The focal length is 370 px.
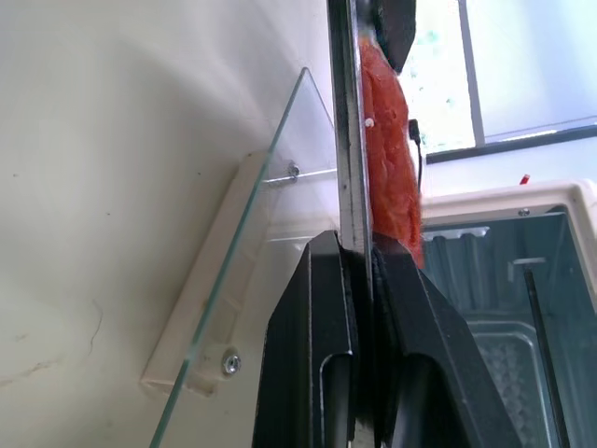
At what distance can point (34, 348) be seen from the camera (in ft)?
0.299

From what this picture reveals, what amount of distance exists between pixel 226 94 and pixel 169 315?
11.0cm

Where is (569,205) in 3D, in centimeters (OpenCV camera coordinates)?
(21.0, -1.4, 27.8)

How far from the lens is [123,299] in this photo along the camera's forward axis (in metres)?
0.113

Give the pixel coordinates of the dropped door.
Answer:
(244,280)

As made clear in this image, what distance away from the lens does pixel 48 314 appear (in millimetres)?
95

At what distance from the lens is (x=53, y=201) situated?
101mm

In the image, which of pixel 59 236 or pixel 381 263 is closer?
pixel 381 263

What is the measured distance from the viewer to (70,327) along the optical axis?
0.099m

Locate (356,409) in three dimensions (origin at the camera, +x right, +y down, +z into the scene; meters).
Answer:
(0.011, 0.032, 0.064)

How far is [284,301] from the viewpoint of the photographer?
2.68 inches

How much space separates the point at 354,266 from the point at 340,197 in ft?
0.047

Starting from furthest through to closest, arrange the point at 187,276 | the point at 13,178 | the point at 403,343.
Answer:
the point at 187,276
the point at 13,178
the point at 403,343

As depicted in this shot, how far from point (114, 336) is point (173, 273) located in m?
0.028

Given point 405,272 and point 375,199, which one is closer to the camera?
point 405,272

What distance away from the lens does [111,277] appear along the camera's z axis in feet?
0.366

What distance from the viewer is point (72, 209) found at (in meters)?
0.105

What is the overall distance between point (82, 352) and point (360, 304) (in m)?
0.080
